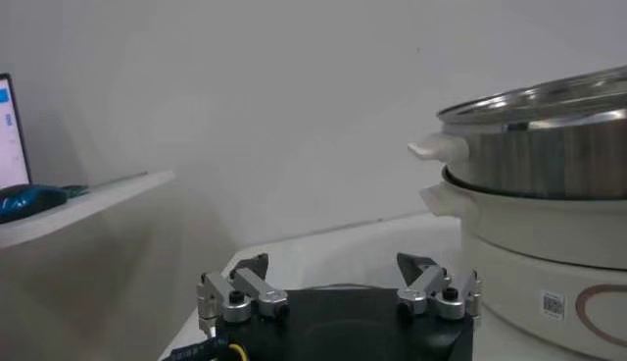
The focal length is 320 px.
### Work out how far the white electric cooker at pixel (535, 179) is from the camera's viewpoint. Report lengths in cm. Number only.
24.2

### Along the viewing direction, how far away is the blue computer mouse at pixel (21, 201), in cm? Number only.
37.8

